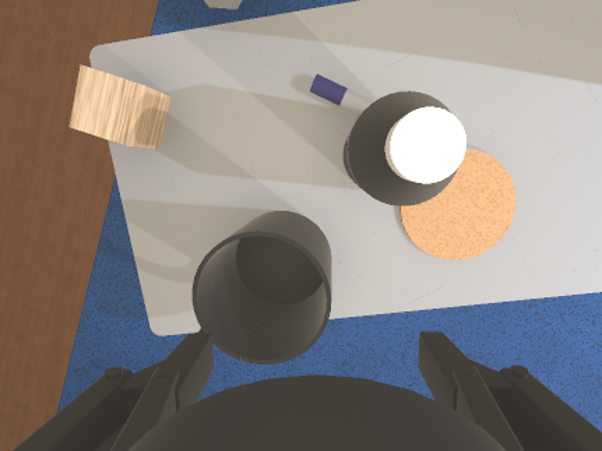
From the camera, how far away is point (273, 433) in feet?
0.129

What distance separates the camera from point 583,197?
260 mm

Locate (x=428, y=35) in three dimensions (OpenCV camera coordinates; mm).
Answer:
(99, -146, 250)

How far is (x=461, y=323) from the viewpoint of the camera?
11.39 inches

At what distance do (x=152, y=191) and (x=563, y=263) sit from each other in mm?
356

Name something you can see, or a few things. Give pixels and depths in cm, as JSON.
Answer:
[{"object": "coaster", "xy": [464, 211], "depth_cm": 26.7}, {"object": "block", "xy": [119, 109], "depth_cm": 23.9}, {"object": "mug", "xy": [266, 289], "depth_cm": 29.6}, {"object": "battery", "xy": [340, 95], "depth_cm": 25.1}, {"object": "bottle", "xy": [409, 148], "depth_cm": 13.1}]

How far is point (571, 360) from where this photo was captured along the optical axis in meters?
0.286

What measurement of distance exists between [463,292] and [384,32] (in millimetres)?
223

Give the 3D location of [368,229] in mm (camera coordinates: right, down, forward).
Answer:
(59, 4, 282)

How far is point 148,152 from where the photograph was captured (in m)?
0.288

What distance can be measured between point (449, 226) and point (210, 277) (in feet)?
0.631

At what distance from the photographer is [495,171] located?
0.850 ft

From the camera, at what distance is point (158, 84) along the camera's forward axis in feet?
0.909

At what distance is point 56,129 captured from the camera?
1271mm
